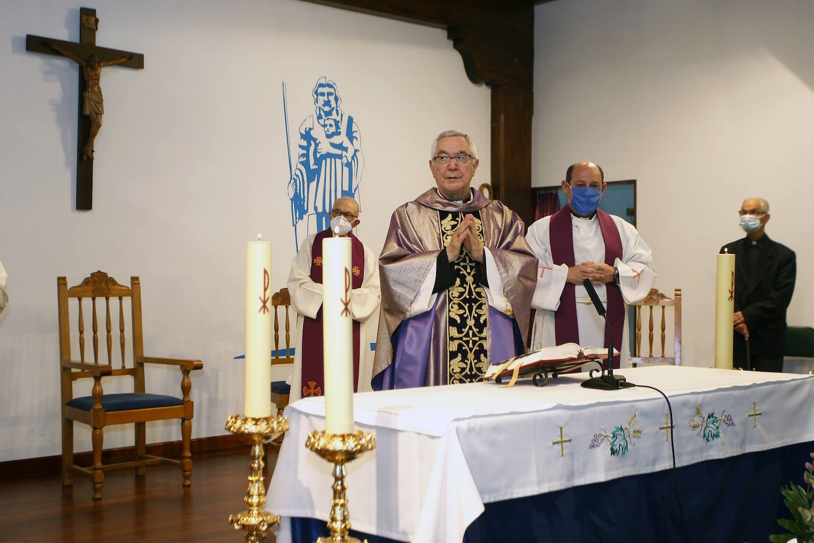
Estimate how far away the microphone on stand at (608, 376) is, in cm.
258.6
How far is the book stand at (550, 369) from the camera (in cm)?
266.2
